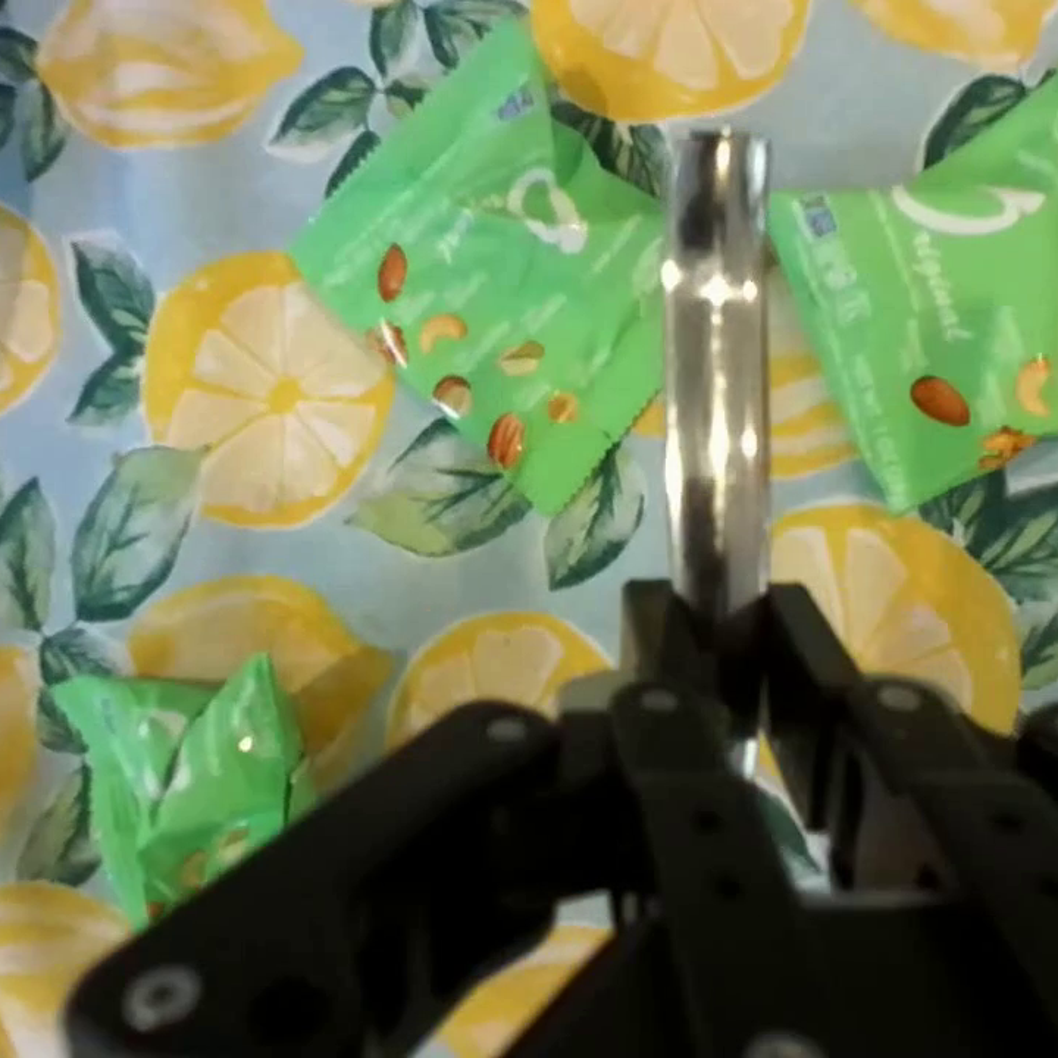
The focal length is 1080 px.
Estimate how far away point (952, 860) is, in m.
0.093
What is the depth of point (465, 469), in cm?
29.6
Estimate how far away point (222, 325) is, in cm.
30.6
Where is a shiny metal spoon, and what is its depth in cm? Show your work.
Location: (717, 368)
Edges: (716, 130), (716, 619)
Size in pixels = 619 - 130 = 489 px
Actual size ≈ 7.2 cm
Distance from the camera = focal length * actual size / size in pixels = 1080 * 7.2 / 489 = 15.9 cm
